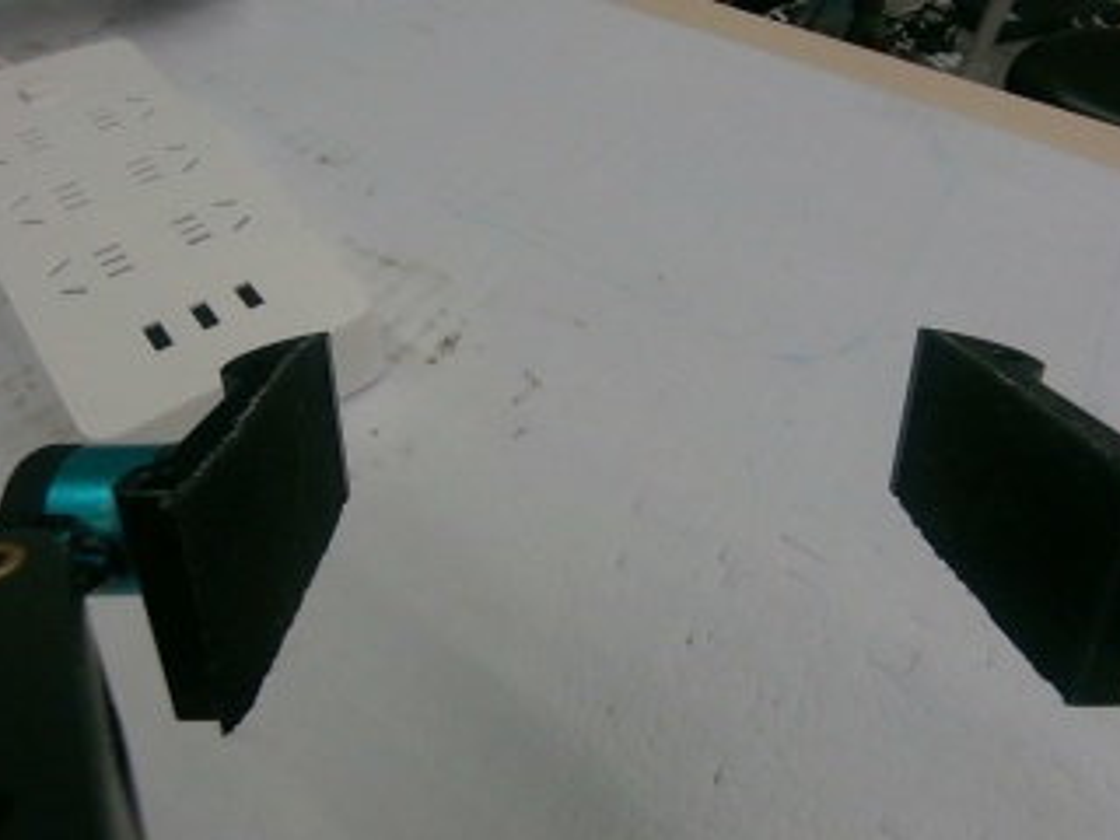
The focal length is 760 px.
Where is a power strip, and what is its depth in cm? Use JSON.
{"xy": [117, 211], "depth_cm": 25.1}
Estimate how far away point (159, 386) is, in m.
0.204
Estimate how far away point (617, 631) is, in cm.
19.6
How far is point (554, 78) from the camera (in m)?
0.372
